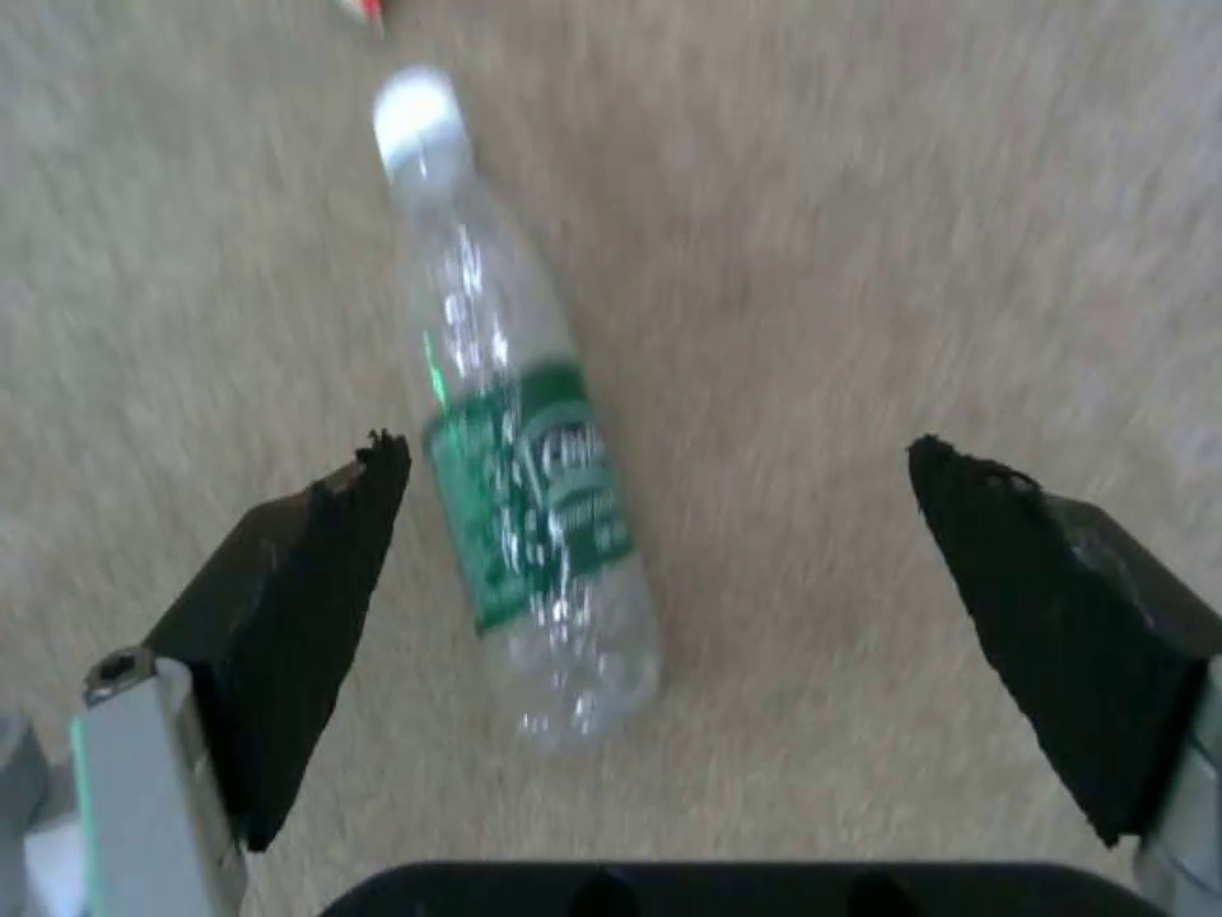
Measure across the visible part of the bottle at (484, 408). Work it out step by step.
True span ≈ 5.7 cm
Edges: (425, 425), (584, 380)
Apparent span = √((584 − 425)² + (425 − 380)²) = 165 px
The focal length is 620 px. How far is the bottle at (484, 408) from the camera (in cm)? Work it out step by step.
Depth = focal length × true span ÷ apparent span = 620 × 5.7 ÷ 165 = 21.4 cm
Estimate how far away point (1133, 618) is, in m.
0.076
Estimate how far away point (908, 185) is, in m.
0.248
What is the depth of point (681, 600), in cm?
24.6
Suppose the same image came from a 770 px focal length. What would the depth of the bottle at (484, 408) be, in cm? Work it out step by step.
Depth = focal length × true span ÷ apparent span = 770 × 5.7 ÷ 165 = 26.6 cm
